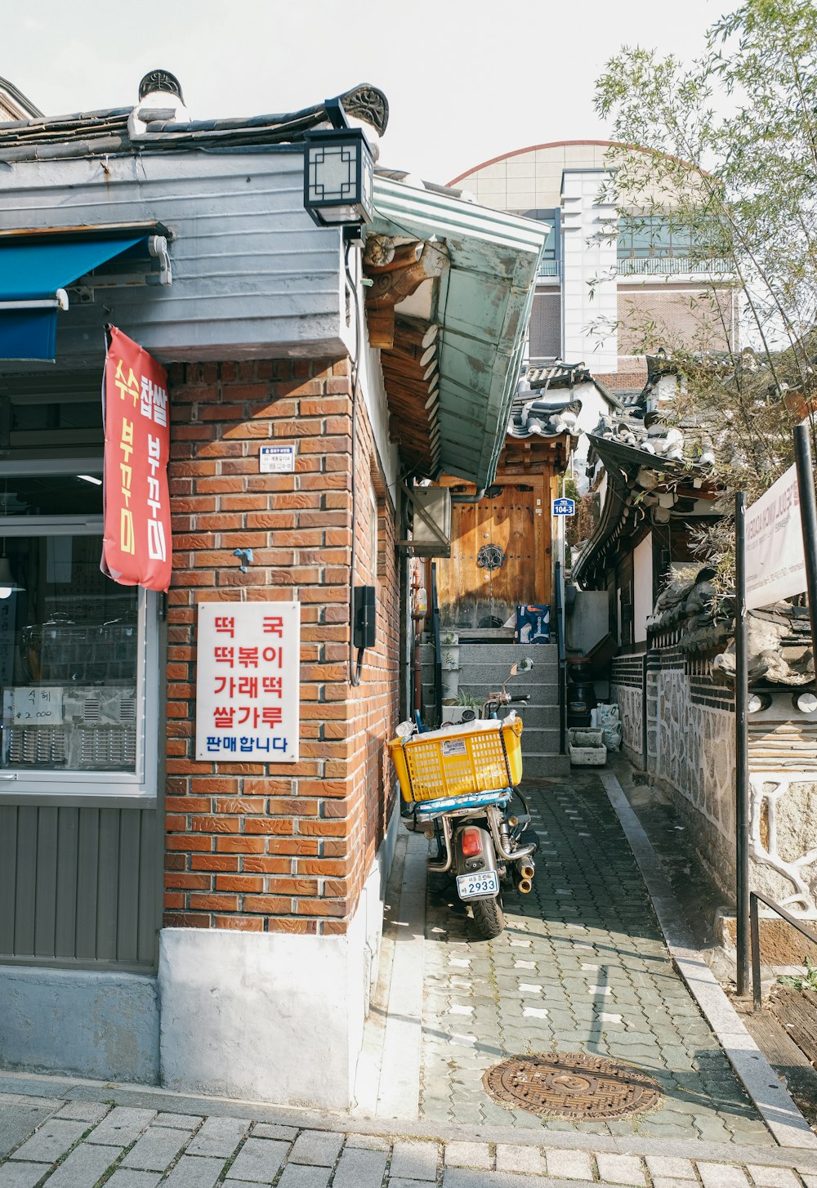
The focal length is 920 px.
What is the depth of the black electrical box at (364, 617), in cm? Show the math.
Edges: (365, 585), (364, 648)
Real size: about 33.0 cm
Apparent size = sqrt((365 - 364)^2 + (648 - 585)^2) = 63 px
Distance from the camera = focal length * real size / apparent size = 920 * 33.0 / 63 = 481.9 cm
